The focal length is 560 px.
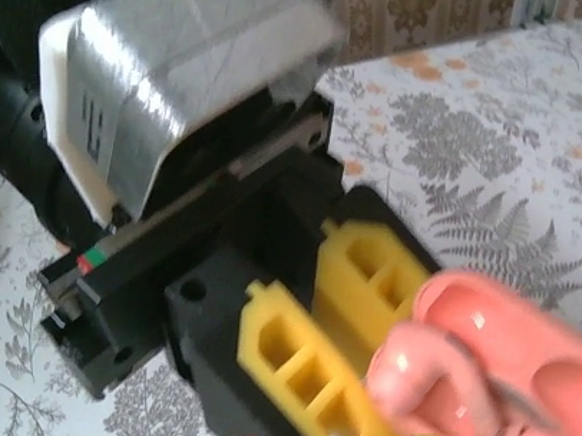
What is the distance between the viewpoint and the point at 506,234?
1.405 ft

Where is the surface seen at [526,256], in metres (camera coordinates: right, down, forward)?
(0.178, 0.028, 0.410)

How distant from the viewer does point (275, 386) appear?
124 mm

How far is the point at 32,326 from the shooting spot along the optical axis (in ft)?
1.32

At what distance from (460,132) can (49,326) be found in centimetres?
46.1

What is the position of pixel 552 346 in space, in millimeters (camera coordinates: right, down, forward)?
(57, 28, 117)

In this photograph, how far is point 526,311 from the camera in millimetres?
119

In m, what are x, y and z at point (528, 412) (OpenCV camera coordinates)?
(0.053, 0.043, 0.119)

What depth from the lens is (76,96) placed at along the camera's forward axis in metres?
0.09

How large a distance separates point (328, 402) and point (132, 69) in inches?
3.28

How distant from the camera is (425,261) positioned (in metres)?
0.15

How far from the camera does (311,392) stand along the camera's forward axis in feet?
0.43

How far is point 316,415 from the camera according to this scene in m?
0.12

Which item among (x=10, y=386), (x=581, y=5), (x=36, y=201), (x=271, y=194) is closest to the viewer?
(x=271, y=194)

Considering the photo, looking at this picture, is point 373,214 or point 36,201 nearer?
point 373,214

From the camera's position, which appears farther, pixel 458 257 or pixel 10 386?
pixel 458 257

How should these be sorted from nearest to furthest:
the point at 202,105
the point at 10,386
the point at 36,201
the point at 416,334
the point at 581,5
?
the point at 202,105 → the point at 416,334 → the point at 36,201 → the point at 10,386 → the point at 581,5

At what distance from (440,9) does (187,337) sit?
71.2cm

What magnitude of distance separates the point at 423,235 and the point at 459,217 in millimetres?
38

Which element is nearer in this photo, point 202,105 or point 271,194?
point 202,105

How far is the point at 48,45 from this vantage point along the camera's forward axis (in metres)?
0.09

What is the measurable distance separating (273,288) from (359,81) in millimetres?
520

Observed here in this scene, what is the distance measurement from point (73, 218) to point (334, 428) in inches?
3.69
